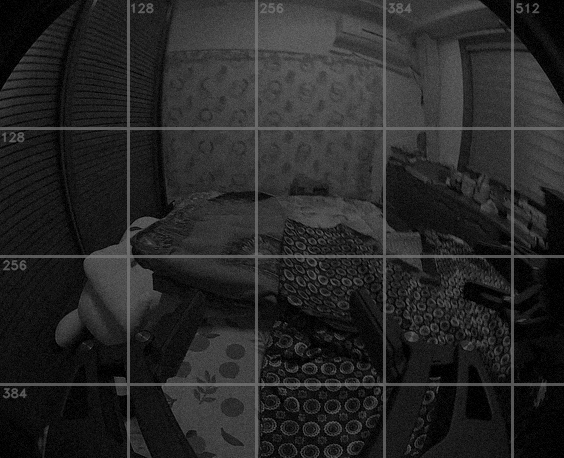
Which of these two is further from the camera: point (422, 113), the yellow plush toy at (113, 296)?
Point (422, 113), by depth.
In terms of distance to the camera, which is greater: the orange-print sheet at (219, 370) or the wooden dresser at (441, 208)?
The wooden dresser is deeper.
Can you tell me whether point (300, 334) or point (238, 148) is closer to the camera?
Looks like point (300, 334).
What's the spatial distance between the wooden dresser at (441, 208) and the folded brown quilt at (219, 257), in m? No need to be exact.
That's roughly 1.8 meters.
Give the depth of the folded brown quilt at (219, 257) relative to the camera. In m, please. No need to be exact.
Depth: 0.3 meters.
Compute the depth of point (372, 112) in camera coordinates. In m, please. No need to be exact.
It's about 1.8 meters away.
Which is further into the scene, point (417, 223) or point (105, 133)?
My answer is point (417, 223).
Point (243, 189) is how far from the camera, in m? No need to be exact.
I'd estimate 2.1 meters.
